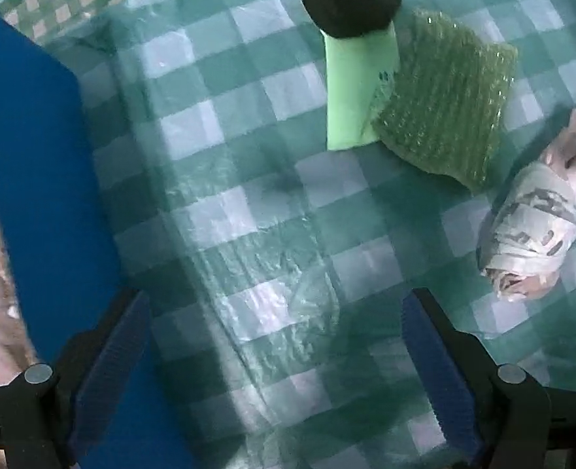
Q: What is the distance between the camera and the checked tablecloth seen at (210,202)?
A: 233 mm
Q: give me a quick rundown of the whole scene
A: Two dark gripper fingers come in from the bottom corners over a green and white checked surface that looks covered in clear, shiny plastic. Near the top there's a dark rounded item, a light green strip and a darker green textured piece, with a crumpled pale wrapped item at the right edge. A blue-sided object, maybe a box or bin, runs down the left side.
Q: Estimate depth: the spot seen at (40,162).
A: 170 mm
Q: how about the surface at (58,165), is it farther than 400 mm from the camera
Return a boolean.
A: false
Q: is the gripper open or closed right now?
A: It's open, with a wide gap between the two dark fingers.
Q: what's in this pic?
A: A wrist or gripper camera view of a green and white checked cloth, with a few small items near the top and right and a blue-sided object on the left.
